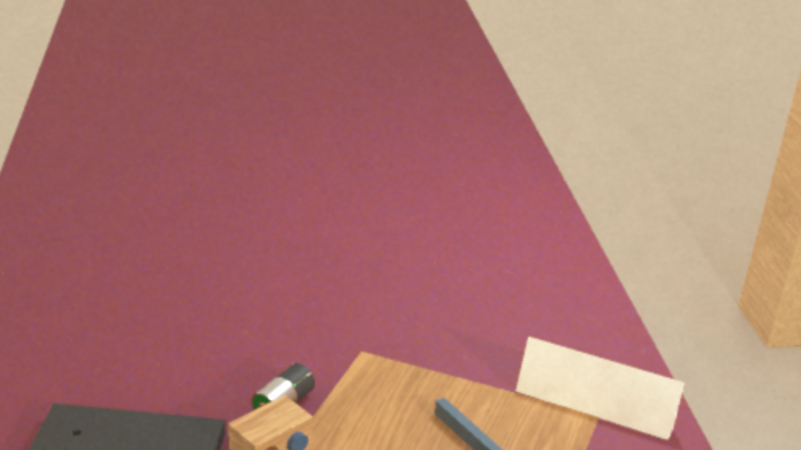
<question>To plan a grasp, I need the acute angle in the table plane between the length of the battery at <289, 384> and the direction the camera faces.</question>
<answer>31 degrees</answer>
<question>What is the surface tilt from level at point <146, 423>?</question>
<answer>0 degrees</answer>
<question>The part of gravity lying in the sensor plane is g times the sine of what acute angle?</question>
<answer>61 degrees</answer>
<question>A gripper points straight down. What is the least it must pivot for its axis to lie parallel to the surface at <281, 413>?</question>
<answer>90 degrees</answer>
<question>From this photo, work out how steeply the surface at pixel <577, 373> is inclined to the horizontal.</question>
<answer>72 degrees</answer>
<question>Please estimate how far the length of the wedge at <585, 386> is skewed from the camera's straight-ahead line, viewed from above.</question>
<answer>66 degrees</answer>
